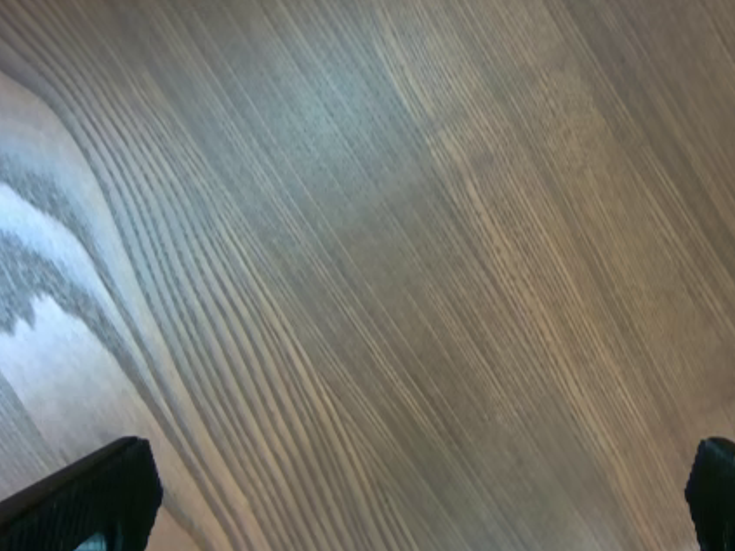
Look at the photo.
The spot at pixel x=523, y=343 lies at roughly 0.33 meters from the camera.
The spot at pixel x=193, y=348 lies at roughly 0.33 meters from the camera.
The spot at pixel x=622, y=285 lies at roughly 0.32 meters from the camera.
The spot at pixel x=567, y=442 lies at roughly 0.33 meters from the camera.
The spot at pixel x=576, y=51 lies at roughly 0.32 meters from the camera.
